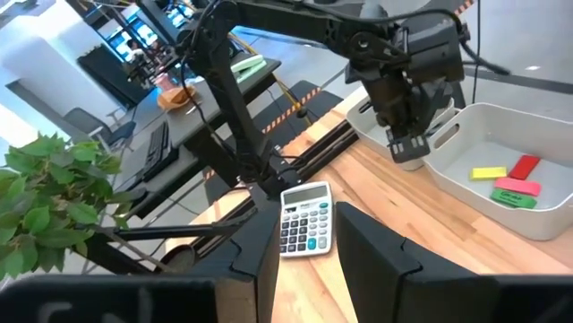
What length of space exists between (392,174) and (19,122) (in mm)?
4703

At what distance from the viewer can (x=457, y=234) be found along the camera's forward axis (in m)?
0.432

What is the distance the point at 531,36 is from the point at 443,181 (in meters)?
2.120

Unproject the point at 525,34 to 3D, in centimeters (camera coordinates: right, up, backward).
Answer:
(159.5, 85.5, -190.4)

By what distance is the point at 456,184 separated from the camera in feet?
1.406

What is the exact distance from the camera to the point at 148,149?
4.149ft

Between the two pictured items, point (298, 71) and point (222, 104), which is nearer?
point (222, 104)

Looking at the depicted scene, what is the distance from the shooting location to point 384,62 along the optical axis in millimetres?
380

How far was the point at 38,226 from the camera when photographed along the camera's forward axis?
0.362 metres

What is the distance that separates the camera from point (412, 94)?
441 mm

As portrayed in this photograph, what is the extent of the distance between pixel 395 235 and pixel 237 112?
0.493 meters

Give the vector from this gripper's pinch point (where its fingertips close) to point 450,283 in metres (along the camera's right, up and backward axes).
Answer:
(0.017, -0.001, 0.062)

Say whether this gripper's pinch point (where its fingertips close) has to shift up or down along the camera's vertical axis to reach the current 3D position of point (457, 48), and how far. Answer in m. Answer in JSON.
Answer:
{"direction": "up", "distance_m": 0.159}

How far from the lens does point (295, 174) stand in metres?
0.686

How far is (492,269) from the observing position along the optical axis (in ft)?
1.235

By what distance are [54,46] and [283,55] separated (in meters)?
3.191

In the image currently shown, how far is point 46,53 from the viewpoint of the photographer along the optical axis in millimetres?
3966

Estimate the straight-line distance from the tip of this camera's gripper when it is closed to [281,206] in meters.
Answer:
0.539

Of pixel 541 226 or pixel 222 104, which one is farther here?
pixel 222 104

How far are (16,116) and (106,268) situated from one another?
4.348 m

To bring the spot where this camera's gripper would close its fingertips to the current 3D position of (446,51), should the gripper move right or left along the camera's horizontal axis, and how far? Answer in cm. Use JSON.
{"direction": "right", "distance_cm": 19.0}

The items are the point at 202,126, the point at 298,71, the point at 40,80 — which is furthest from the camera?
the point at 40,80

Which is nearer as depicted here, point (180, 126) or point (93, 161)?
point (93, 161)

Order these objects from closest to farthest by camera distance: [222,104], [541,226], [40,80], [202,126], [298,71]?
1. [541,226]
2. [222,104]
3. [202,126]
4. [298,71]
5. [40,80]

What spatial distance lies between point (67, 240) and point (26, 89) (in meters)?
4.964

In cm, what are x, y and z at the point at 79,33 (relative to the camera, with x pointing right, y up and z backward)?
(-290.2, 184.2, -407.2)

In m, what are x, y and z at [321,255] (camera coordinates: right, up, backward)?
(0.069, -0.167, -0.533)
